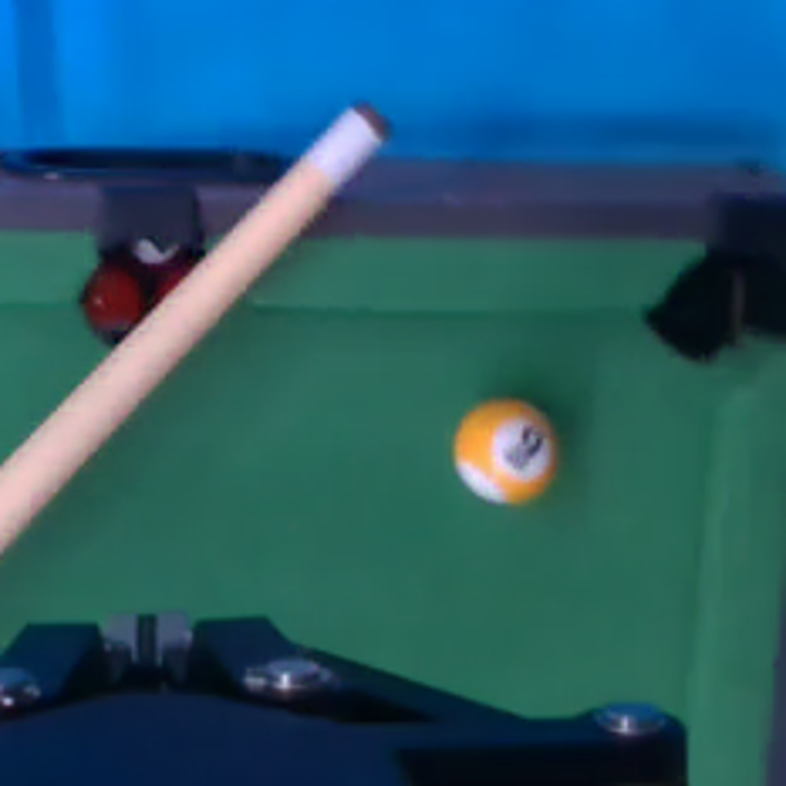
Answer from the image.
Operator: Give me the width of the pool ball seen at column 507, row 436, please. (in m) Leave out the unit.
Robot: 0.024
